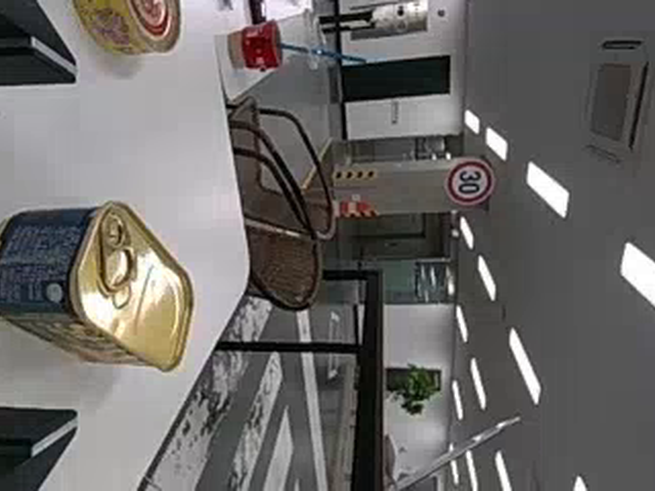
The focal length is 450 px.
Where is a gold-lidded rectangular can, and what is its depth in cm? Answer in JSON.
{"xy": [84, 281], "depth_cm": 17.7}
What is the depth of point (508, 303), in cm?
602.7
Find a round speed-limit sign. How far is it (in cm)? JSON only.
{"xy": [469, 179], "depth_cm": 431.7}
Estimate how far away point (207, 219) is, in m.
0.42
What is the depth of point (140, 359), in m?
0.22
